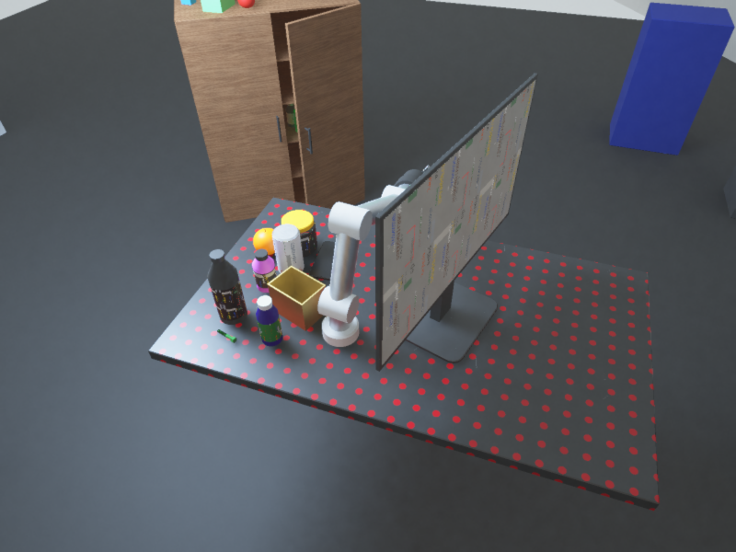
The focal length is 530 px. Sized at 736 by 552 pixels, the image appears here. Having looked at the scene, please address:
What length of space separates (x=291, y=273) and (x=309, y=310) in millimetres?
117

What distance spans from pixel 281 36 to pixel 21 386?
1750mm

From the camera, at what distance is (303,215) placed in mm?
1360

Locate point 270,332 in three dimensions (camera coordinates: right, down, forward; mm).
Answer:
(-210, 122, 1143)

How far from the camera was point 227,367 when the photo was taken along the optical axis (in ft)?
3.720

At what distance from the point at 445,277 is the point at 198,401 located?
1.162 metres

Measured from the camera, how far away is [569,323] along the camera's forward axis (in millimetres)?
1211

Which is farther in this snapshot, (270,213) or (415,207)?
(270,213)

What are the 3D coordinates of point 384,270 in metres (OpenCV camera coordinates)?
(0.025, -0.009, 0.806)

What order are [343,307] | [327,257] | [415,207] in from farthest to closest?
[327,257], [343,307], [415,207]

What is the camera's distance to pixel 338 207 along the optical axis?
104.1 centimetres

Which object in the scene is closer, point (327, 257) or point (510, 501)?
point (327, 257)

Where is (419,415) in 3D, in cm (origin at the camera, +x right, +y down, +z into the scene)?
(10.3, 27.5, 104.3)

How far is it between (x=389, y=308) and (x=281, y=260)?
490 mm

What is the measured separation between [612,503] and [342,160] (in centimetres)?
172.1

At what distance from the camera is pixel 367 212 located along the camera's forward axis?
1034 millimetres

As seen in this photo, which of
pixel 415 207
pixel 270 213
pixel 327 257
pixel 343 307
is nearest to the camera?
pixel 415 207

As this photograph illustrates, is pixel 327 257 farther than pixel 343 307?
Yes

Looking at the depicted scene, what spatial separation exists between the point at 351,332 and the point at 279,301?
0.187 metres

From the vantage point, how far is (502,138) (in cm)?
103.5

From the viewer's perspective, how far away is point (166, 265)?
2366 mm

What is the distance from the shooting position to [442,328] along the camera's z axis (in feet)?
3.908

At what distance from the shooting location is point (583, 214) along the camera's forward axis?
259.4 centimetres
